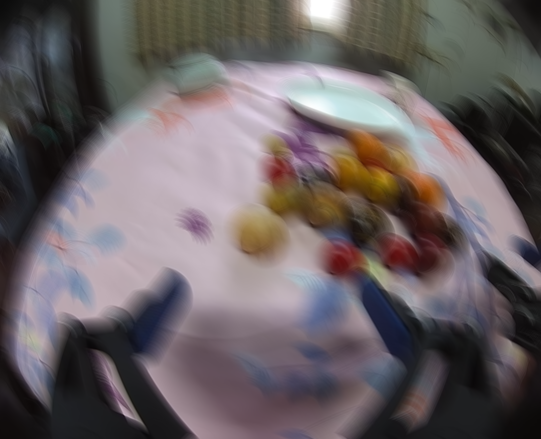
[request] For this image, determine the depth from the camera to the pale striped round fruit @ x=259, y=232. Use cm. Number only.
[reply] 16.1
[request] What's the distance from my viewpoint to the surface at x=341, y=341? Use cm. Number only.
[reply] 12.8
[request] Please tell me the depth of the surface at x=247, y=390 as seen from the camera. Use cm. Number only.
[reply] 10.7
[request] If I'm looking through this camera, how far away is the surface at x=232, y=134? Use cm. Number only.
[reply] 30.4
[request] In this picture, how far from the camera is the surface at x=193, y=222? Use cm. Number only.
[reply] 20.1
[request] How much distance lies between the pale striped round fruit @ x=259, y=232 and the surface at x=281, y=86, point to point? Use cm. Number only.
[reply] 44.3
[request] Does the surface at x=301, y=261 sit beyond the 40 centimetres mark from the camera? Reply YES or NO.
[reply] NO.
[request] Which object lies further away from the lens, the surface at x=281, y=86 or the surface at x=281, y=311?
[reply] surface at x=281, y=86
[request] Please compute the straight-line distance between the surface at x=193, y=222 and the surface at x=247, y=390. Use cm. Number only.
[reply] 16.2
